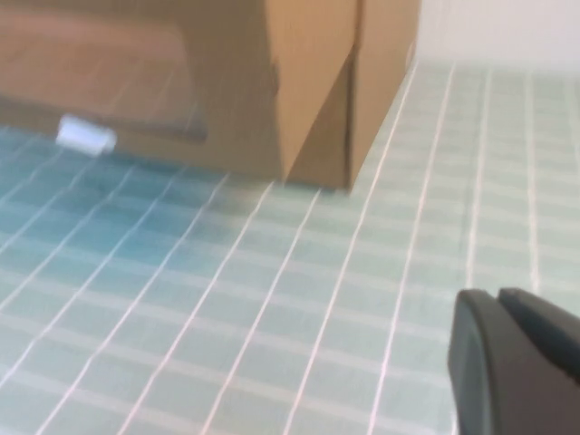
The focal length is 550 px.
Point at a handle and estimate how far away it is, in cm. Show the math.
Pixel: (86, 135)
Endpoints: (58, 128), (114, 146)
Span in pixels = sqrt((114 - 58)^2 + (146 - 128)^2) = 59 px
Physical span: about 3.7 cm
Distance = focal length * physical span / span in pixels = 550 * 3.7 / 59 = 34.5 cm
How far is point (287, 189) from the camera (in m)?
0.530
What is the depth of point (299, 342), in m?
0.384
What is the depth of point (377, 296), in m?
0.416
